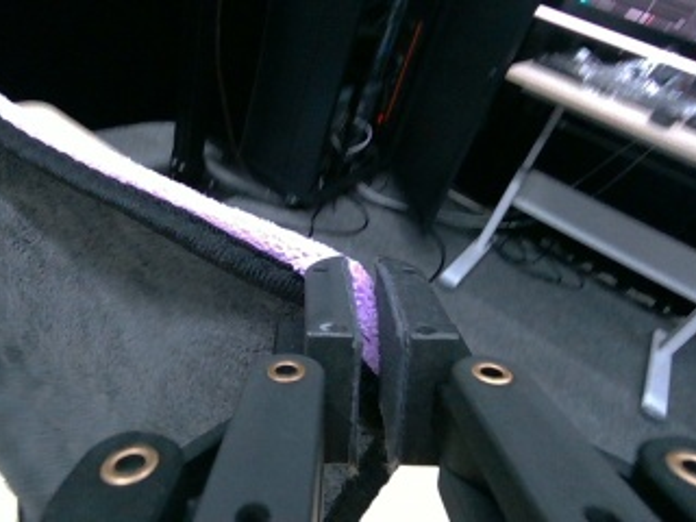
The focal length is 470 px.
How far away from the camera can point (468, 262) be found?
6.339 ft

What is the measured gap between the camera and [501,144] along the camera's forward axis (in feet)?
7.074

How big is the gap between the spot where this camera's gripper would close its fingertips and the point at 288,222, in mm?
1730

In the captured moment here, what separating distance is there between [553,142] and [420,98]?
0.555 m

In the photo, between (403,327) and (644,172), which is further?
(644,172)

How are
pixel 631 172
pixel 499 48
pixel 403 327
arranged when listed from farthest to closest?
1. pixel 631 172
2. pixel 499 48
3. pixel 403 327

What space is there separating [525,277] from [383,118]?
36.08 inches

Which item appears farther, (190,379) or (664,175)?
(664,175)

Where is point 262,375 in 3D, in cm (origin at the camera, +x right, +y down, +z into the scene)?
(-1.2, 1.6, 6.7)

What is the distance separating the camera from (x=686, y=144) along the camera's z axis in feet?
4.151

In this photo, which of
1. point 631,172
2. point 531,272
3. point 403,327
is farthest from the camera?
point 531,272

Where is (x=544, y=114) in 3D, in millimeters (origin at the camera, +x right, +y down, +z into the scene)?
(809, -607, 2014)

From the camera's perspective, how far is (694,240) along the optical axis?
1853 millimetres

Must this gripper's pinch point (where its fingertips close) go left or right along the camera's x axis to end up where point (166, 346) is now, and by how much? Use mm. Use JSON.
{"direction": "left", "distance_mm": 56}

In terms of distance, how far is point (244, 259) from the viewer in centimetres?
10.6

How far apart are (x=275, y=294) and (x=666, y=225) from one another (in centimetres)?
216.0

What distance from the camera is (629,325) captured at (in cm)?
198.1

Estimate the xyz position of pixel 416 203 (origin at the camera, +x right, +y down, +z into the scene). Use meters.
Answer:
(0.267, -0.228, 1.899)

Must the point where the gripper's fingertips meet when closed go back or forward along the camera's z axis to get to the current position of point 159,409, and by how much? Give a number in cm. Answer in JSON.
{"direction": "forward", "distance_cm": 3.2}

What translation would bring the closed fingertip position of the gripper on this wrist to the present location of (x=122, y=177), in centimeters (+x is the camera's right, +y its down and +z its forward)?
(-5.7, -2.8, 0.2)

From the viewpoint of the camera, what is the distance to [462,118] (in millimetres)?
1602

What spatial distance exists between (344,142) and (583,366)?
1.193 meters

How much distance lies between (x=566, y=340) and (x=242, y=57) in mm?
1520

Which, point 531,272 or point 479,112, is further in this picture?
point 531,272

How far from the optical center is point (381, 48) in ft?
5.897

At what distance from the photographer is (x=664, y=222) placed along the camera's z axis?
188.1 cm

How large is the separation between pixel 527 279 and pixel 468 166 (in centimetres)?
60.6
